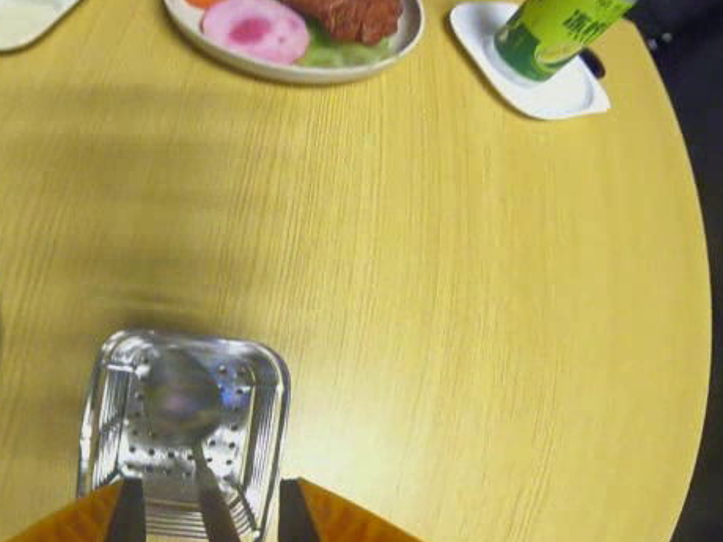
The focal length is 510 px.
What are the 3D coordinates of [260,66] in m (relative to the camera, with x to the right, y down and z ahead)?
(-0.059, -0.156, 0.314)

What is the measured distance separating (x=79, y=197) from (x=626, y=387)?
0.411 m

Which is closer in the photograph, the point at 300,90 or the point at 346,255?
the point at 346,255

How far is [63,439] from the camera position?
0.769 ft

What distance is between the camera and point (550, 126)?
0.394 metres

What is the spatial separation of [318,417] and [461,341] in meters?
0.103

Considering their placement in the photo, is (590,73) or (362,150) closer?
(362,150)

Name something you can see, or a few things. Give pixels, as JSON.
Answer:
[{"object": "wire cutlery holder", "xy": [258, 399]}, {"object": "spoon", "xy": [205, 478]}]

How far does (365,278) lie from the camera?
310 millimetres

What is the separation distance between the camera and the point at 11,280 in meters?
0.249

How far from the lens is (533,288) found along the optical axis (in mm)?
343

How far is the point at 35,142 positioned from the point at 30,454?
0.228m

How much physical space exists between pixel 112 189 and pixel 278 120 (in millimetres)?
121

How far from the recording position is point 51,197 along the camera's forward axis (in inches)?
10.62

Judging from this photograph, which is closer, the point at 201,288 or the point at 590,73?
the point at 201,288

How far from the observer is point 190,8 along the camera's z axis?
325mm

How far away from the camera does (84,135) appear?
0.940 feet

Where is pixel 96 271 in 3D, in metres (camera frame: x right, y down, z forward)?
(-0.150, -0.001, 0.266)
